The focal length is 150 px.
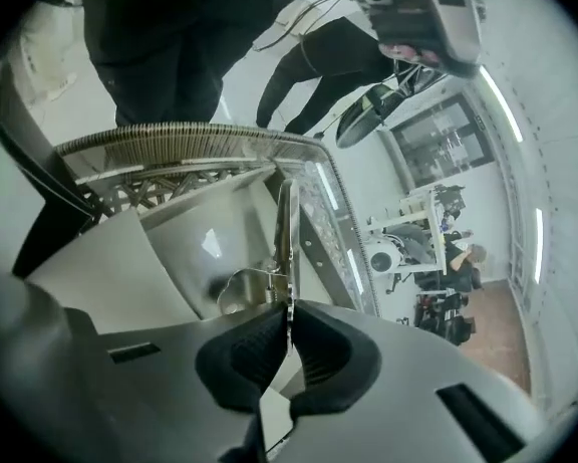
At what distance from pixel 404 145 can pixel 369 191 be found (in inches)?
116.34

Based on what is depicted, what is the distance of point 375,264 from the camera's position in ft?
3.885

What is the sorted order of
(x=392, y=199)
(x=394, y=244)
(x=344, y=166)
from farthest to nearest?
(x=392, y=199) → (x=344, y=166) → (x=394, y=244)

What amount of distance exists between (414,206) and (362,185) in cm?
175.9

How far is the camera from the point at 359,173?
1.894m

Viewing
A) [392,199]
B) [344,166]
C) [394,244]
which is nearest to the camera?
[394,244]

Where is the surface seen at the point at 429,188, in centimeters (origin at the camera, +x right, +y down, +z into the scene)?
(369.9, -111.3, 299.2)

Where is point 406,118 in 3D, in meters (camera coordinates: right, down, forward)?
(3.272, -3.159, 2.914)

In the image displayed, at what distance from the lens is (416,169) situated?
3.138 meters

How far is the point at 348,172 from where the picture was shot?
5.659 feet

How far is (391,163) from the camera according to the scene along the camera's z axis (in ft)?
10.358

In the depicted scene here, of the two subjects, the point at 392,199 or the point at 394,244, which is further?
the point at 392,199

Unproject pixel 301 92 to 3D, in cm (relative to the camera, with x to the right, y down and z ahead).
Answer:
(14.8, -181.3, 155.2)

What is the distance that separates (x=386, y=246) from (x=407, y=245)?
0.469 m

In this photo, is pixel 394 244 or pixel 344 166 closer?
pixel 394 244

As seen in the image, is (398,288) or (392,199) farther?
(392,199)

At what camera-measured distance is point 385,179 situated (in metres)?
2.536

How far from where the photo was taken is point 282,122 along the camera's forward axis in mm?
1231

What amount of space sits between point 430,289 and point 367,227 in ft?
3.484

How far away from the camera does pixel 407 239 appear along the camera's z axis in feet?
4.427

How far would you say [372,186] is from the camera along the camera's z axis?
206.6cm

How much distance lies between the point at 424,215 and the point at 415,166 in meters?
3.548

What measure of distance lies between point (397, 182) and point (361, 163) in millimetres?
1872
